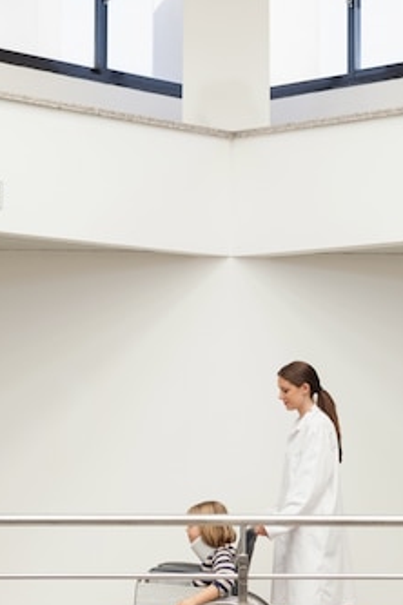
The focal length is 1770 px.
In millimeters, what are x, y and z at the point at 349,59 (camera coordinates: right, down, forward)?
(927, -1524, 11067)

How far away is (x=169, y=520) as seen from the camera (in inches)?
260

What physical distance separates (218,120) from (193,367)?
149cm

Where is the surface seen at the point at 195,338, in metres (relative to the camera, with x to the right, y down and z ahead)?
(-0.03, 0.19, 9.49)

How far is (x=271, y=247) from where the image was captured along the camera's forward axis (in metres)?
9.39

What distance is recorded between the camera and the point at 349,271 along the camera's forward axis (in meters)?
9.55

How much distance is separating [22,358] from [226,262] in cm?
120

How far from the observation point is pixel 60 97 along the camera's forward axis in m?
10.8

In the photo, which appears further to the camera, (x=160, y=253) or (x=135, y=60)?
(x=135, y=60)

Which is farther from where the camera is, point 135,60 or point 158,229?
point 135,60

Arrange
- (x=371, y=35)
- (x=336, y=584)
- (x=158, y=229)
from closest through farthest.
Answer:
(x=336, y=584)
(x=158, y=229)
(x=371, y=35)

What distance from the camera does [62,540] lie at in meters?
9.42

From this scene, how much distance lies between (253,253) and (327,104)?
1992 mm

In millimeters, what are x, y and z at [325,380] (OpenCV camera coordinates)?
(667, 418, 9507)

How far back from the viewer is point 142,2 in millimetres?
11260

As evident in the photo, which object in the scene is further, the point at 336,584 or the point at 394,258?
the point at 394,258

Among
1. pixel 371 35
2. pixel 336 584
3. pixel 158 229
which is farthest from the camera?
pixel 371 35

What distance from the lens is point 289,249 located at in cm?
932

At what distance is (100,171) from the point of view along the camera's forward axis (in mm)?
8978

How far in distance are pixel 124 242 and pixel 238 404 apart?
111cm

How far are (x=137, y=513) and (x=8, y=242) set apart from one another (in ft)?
5.23

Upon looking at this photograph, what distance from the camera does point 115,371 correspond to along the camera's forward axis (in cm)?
952

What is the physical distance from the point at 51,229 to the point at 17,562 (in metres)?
1.87
